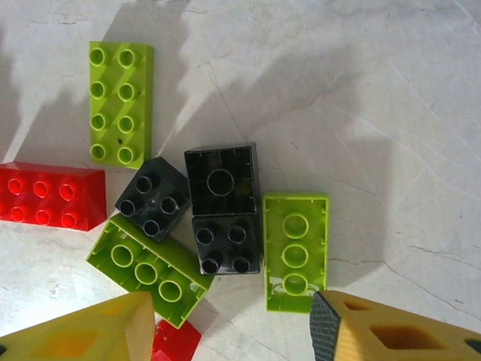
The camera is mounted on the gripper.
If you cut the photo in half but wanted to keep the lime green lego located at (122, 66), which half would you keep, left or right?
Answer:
Left
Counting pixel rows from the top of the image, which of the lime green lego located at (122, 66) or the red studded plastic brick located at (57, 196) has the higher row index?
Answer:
The red studded plastic brick
